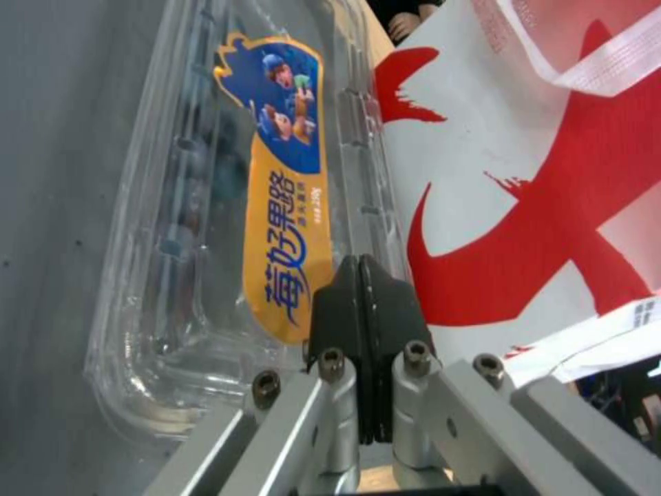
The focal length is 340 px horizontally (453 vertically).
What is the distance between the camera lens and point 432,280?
286mm

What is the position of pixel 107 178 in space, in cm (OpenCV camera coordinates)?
(-8.6, -2.1, 12.8)

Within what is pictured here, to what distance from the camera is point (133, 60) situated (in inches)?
6.13

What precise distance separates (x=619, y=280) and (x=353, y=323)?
0.650 feet

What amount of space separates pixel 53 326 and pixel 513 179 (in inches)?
10.96

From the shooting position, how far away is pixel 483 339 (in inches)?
9.92

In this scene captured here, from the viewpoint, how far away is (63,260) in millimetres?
107

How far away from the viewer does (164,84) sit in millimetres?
166

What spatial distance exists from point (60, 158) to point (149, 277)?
0.043 metres

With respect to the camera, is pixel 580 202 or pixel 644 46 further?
pixel 580 202

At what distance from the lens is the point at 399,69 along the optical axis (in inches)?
14.43

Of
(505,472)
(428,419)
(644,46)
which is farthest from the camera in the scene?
(644,46)

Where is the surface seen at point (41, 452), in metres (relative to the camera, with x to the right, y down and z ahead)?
(-0.078, 0.041, 0.089)

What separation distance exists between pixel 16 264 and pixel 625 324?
0.309 meters

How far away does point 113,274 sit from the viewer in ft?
0.389

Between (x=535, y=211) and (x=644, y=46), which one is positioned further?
(x=535, y=211)

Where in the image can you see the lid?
[228,207]

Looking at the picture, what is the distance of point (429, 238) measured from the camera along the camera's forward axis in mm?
294
